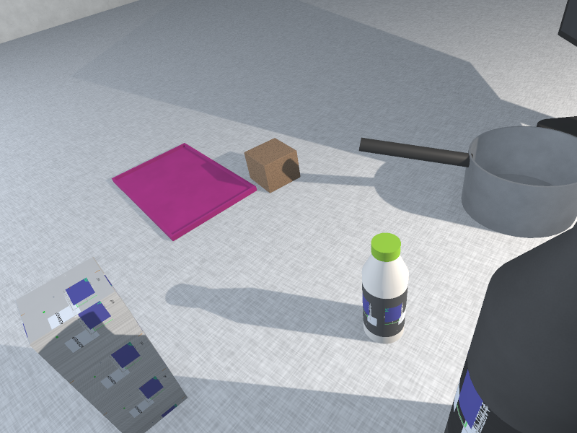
the box at pixel x=99, y=348-the tray at pixel x=182, y=189 closer to camera: The box
the bottle at pixel x=384, y=290-the pot at pixel x=513, y=163 closer to camera: The bottle
the spot at pixel x=490, y=374-the spot at pixel x=451, y=156 closer to camera: The spot at pixel x=490, y=374
the spot at pixel x=270, y=146-the spot at pixel x=382, y=143 closer to camera: The spot at pixel x=382, y=143
the spot at pixel x=201, y=166-the spot at pixel x=454, y=247 closer to camera: The spot at pixel x=454, y=247
sensor-to-spot at pixel x=412, y=287 distance: 20.8 inches
direct distance the box at pixel x=99, y=348–the pot at pixel x=513, y=163: 26.9 inches
